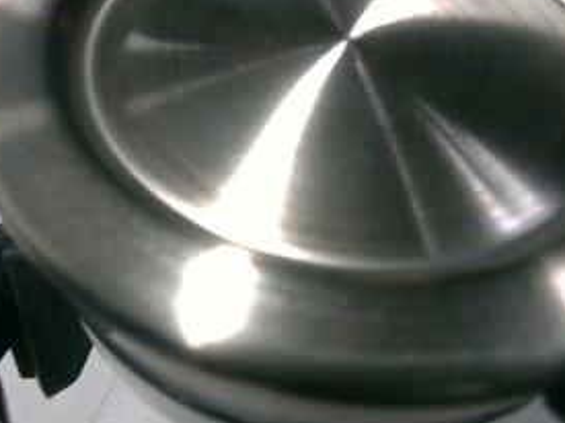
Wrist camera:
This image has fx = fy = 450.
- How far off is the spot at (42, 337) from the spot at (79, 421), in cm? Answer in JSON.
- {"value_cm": 12.7}
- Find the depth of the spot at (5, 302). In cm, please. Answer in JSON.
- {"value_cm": 7.7}
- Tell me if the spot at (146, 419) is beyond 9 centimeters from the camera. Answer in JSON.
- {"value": true}
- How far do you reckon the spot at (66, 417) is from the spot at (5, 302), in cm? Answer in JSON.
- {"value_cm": 12.9}
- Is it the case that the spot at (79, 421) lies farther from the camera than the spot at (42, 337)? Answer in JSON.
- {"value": true}
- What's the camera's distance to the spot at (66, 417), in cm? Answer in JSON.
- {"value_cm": 17.8}
